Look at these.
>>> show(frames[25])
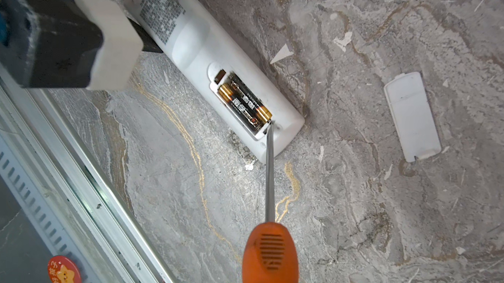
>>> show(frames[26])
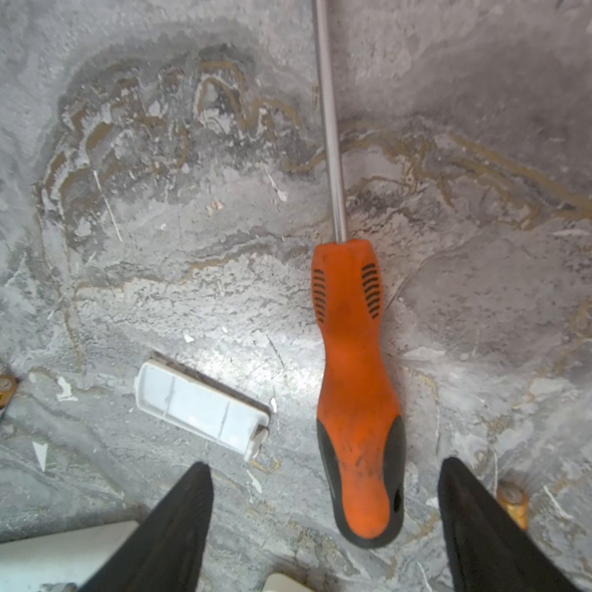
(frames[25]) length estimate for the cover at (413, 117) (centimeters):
6.2
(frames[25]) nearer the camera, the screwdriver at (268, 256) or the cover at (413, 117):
screwdriver
